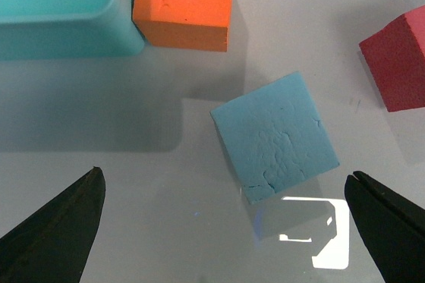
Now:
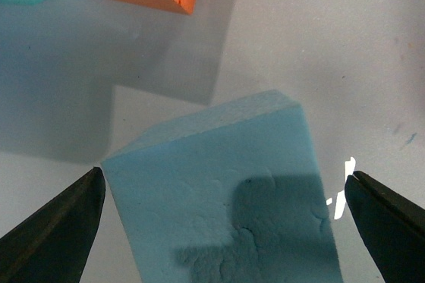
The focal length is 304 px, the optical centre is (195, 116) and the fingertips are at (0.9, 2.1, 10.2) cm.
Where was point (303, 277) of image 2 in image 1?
[316, 152]
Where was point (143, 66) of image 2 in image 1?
[198, 85]
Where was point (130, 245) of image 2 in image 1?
[229, 151]
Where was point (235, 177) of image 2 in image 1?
[275, 108]
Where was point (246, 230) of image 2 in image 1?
[284, 133]
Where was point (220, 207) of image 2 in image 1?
[270, 123]
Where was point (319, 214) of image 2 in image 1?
[316, 118]
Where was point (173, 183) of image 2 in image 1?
[247, 116]
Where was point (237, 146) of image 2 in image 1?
[274, 93]
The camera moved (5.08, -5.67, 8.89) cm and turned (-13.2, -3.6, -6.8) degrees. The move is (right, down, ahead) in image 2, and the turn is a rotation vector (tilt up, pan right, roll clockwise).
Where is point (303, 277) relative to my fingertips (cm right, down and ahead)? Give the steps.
Same point in image 1: (316, 152)
Lens distortion: small
With the camera's turn undone = (316, 152) rotated by (13.2, 3.6, 6.8) degrees = (337, 97)
Disparity in y = 97 − 277 = -180 px
Pixels from centre = 97 − 116 = -19 px
Depth = (focal length × move down − pixels from centre × move ahead) ÷ disparity = (304 × (-5.67) − (-19) × 8.89) ÷ (-180) = (-1723.68 − (-168.91)) ÷ (-180) = -1554.77 ÷ (-180) = 8.6 cm
Right of the camera = (x − centre x) × depth ÷ focal length = (303 − 195) × 8.6 ÷ 304 = 3.1 cm
Down from the camera = (y − centre y) × depth ÷ focal length = (277 − 116) × 8.6 ÷ 304 = 4.6 cm
Offset = (right, down, depth) − fingertips = (3.1, 4.6, 8.6) − (0.9, 2.1, 10.2) = (2.2, 2.5, -1.6) cm
Between the fingers? maybe
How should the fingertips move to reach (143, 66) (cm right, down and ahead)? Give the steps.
Same point in image 1: (198, 85)
Lens distortion: small
With the camera's turn undone = (198, 85) rotated by (13.2, 3.6, 6.8) degrees = (226, 13)
Disparity in x = 226 − 143 = 83 px
Pixels from centre = 226 − 195 = 31 px
Depth = (focal length × move right − pixels from centre × move ahead) ÷ disparity = (304 × 5.08 − 31 × 8.89) ÷ 83 = (1544.32 − 275.59) ÷ 83 = 1268.73 ÷ 83 = 15.3 cm
Right of the camera = (x − centre x) × depth ÷ focal length = (143 − 195) × 15.3 ÷ 304 = -2.6 cm
Down from the camera = (y − centre y) × depth ÷ focal length = (66 − 116) × 15.3 ÷ 304 = -2.5 cm
Offset = (right, down, depth) − fingertips = (-2.6, -2.5, 15.3) − (0.9, 2.1, 10.2) = (-3.5, -4.6, 5.1) cm
Between the fingers? no
